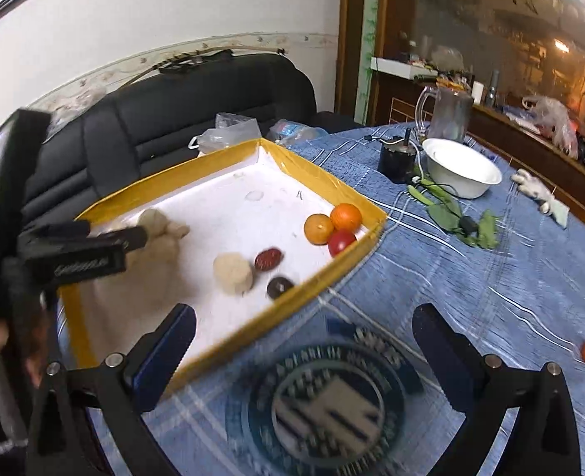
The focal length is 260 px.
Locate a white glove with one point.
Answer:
(536, 191)

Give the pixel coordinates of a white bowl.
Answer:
(461,166)

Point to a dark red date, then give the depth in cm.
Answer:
(268,258), 24.2 cm

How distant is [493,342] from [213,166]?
1.302ft

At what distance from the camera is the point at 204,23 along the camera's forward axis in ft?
2.65

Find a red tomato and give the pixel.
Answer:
[342, 241]

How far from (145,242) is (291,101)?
1.09 meters

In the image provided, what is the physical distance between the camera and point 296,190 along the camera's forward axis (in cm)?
33.6

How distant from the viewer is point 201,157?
31.5cm

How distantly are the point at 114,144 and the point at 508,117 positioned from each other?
4.522 ft

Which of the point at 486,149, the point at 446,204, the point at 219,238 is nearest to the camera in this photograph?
the point at 219,238

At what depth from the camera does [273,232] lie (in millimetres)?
283

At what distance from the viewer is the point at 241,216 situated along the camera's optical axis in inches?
11.77

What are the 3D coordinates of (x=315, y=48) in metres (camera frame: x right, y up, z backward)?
(0.119, 1.094, -1.184)

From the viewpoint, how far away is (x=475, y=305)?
20.9 cm

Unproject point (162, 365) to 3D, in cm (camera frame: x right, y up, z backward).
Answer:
(-4.5, -4.4, -7.3)

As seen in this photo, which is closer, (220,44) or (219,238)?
(219,238)

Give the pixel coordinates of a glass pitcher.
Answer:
(448, 112)

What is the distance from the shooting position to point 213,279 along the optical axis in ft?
0.77

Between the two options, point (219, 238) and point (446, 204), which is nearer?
point (219, 238)

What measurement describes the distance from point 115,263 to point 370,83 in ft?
4.20

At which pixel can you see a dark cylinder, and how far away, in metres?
(396, 162), 0.344 metres

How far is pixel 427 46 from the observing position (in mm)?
824
